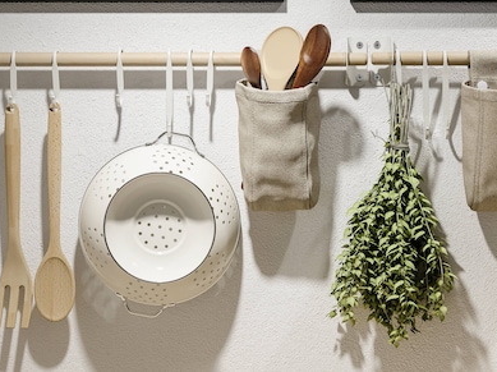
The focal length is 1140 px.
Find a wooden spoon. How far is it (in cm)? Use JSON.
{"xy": [54, 256], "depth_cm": 162.9}
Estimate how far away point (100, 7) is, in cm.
164.7
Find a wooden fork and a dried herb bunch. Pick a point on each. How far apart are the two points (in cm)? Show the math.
Wooden fork: at (15, 255), depth ≈ 163.0 cm
Dried herb bunch: at (392, 243), depth ≈ 155.4 cm
Offset in the image plane ≈ 53.4 cm
Depth offset = 163.0 - 155.4 = 7.6 cm
Distance = √(offset in the image plane² + depth offset²) = √(53.4² + 7.6²) = 53.9 cm
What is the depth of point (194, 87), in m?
1.646
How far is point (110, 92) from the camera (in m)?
1.651
